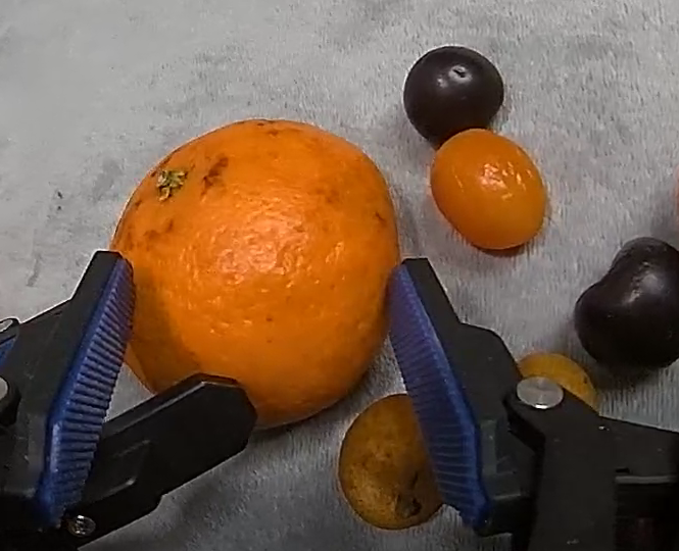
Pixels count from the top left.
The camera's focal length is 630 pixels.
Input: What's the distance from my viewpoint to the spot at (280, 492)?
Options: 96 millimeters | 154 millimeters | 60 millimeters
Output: 154 millimeters
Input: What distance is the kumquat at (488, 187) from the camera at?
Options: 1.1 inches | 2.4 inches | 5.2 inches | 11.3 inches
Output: 5.2 inches
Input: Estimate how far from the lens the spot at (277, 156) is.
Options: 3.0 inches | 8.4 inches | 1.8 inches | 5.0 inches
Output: 5.0 inches
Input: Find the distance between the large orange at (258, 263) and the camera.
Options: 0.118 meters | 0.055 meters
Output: 0.118 meters
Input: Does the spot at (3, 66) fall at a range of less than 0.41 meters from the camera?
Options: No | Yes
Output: Yes
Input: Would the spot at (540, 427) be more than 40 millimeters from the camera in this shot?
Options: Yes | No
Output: Yes
